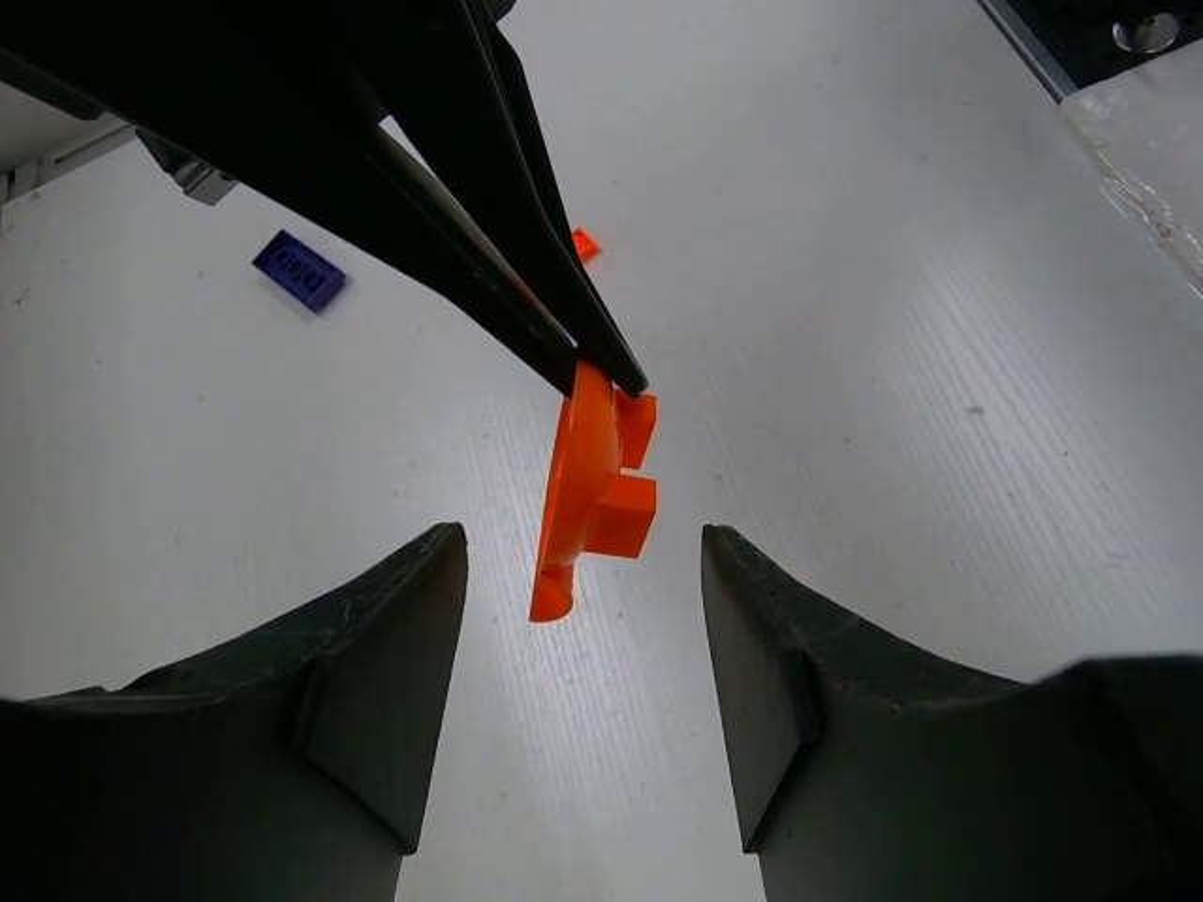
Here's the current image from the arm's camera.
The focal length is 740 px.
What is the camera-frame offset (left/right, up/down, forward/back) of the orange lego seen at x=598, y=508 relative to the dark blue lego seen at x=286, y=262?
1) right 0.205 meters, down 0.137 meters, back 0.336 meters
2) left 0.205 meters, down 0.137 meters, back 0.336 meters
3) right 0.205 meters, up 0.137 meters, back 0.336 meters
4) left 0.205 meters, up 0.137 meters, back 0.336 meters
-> 1
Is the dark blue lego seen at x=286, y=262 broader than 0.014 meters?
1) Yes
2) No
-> 1
